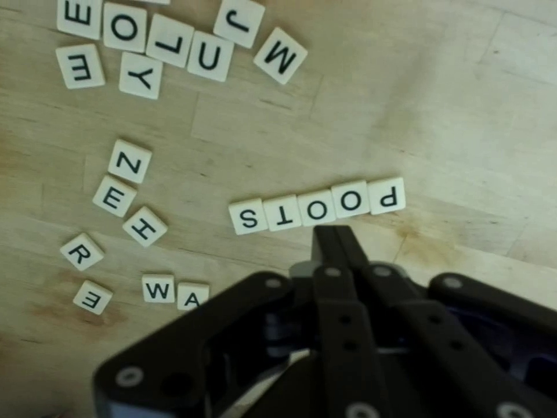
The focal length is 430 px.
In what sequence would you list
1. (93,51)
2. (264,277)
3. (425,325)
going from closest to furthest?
1. (425,325)
2. (264,277)
3. (93,51)

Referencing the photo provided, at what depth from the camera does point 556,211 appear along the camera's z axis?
24.3 centimetres

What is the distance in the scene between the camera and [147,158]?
21.5 centimetres

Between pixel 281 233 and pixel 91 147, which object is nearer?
pixel 91 147

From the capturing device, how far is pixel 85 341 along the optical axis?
27.3 centimetres

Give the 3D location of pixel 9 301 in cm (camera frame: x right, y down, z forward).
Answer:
(-16.8, 5.8, 25.7)

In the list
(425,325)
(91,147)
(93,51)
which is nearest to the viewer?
(425,325)

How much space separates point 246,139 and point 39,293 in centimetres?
16.2

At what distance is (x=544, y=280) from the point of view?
0.264m

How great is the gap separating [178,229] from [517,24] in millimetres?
193

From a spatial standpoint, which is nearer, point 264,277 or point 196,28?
point 264,277

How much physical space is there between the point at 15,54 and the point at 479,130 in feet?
0.747

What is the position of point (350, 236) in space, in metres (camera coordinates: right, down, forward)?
(0.026, 0.010, 0.157)

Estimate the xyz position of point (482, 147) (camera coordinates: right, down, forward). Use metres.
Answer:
(0.104, -0.031, 0.224)

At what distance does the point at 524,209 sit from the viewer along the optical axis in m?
0.242

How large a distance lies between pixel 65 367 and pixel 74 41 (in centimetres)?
21.4

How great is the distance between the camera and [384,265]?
5.23 inches

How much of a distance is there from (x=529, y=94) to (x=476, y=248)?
87 millimetres

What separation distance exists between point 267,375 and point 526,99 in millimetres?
185

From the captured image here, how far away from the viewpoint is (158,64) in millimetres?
195

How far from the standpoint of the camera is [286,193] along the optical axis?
0.758 ft

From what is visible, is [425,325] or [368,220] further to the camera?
[368,220]

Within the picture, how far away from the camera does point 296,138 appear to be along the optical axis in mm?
218
